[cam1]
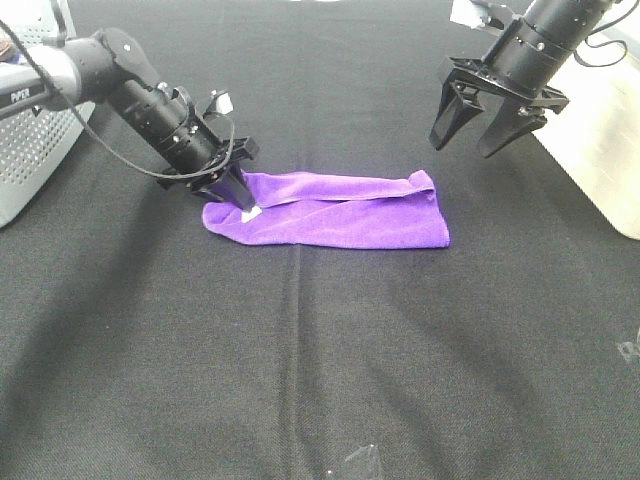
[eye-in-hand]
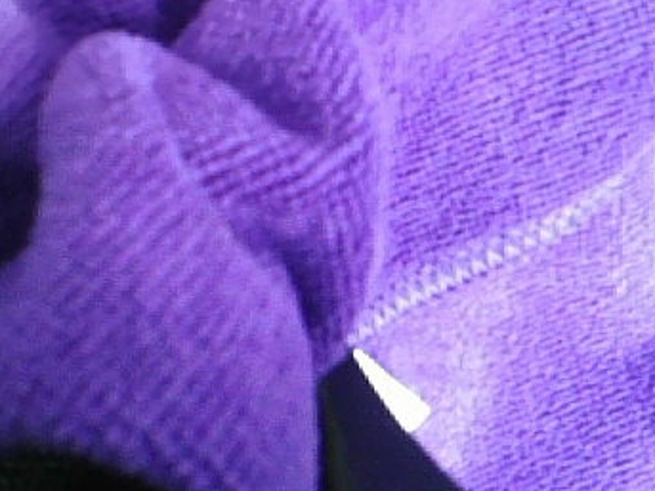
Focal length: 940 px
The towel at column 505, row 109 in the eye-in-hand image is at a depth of 11.8 cm.
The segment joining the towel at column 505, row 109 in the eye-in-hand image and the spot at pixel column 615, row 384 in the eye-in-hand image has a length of 5.9 cm.
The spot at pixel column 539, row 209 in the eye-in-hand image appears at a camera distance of 12.1 cm.
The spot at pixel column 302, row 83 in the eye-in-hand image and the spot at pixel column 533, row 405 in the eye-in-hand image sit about 7.7 cm from each other.
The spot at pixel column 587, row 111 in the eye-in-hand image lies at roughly 12.2 cm from the camera.
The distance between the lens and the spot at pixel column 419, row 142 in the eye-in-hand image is 11.5 cm.
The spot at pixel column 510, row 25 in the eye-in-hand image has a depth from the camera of 11.7 cm.
